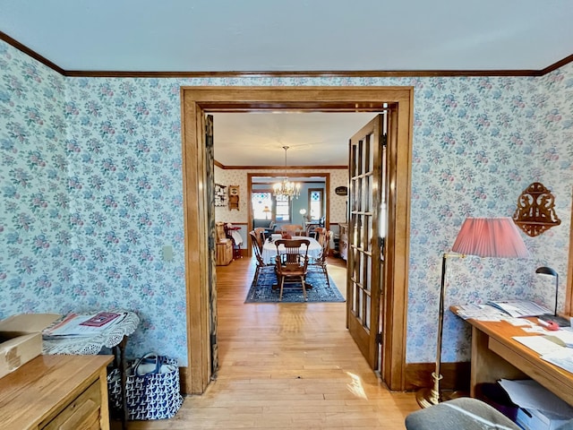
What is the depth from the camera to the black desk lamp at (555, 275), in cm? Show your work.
Edge pixels: (544, 266), (566, 322)
Physical size parallel to the image plane ≈ 38.6 cm
Apparent size = √((566 − 544)² + (322 − 266)²) = 60 px
Focal length ≈ 260 px
Distance = focal length × physical size ÷ apparent size = 260 × 38.6 ÷ 60 = 167.3 cm
